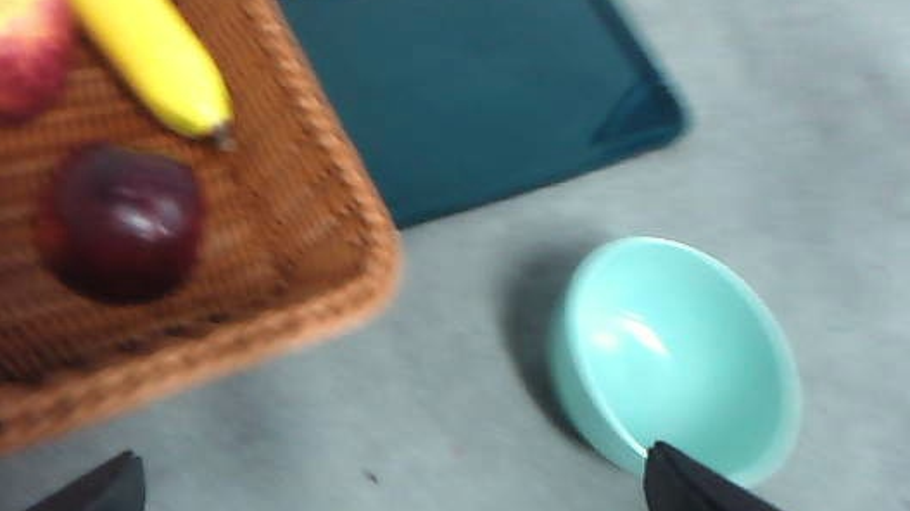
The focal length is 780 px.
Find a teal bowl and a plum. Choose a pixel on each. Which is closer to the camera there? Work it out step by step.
Teal bowl: pixel (679, 358), depth ≈ 42.8 cm
Plum: pixel (123, 220), depth ≈ 27.8 cm
Compare the depths: 27.8 < 42.8
Closer: plum
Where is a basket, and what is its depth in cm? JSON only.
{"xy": [335, 159], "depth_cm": 33.2}
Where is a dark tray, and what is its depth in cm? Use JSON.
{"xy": [463, 73], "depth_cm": 46.6}
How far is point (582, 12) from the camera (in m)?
0.528
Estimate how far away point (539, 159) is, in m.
0.458
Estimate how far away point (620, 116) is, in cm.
49.7
